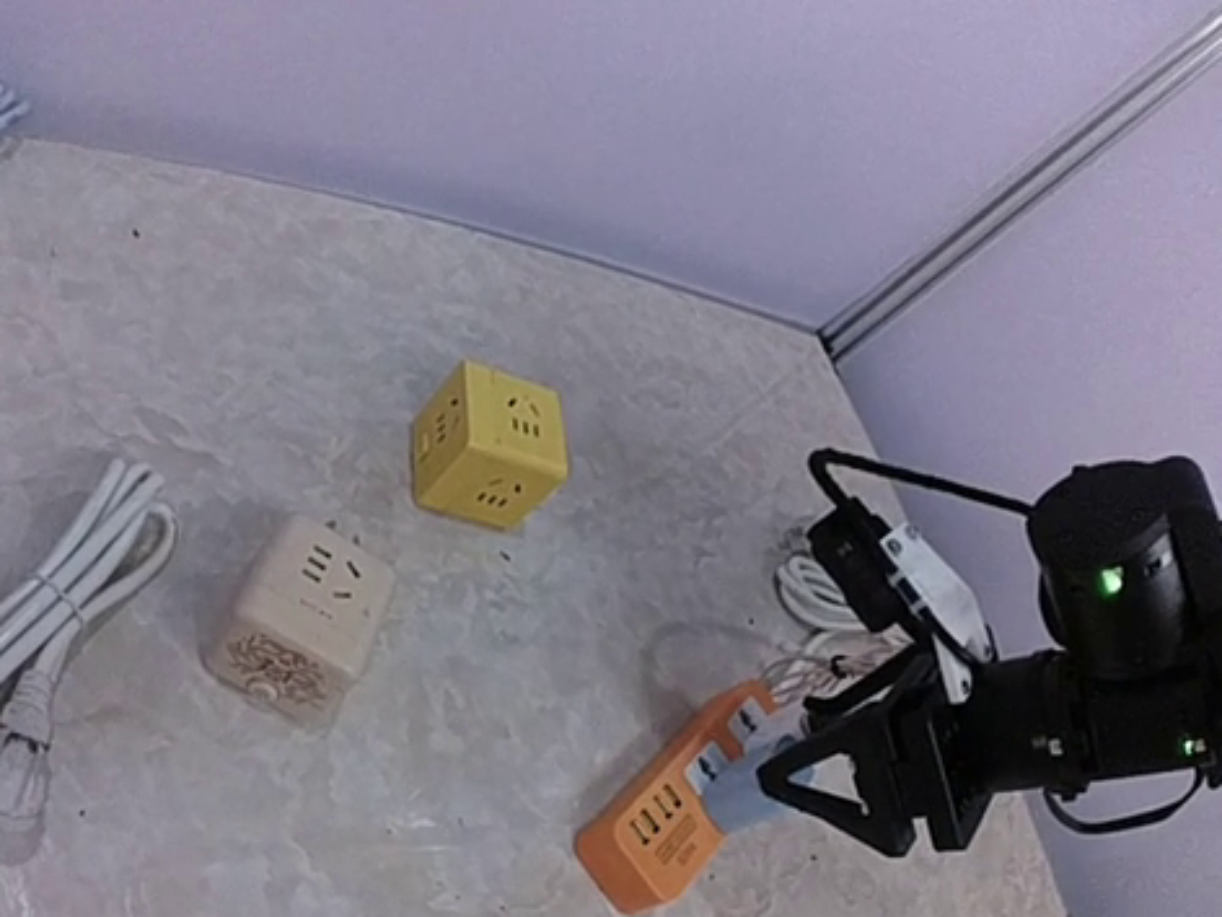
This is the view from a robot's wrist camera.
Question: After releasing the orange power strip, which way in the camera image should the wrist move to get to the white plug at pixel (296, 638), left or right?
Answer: left

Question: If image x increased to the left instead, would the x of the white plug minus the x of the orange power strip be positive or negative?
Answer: positive

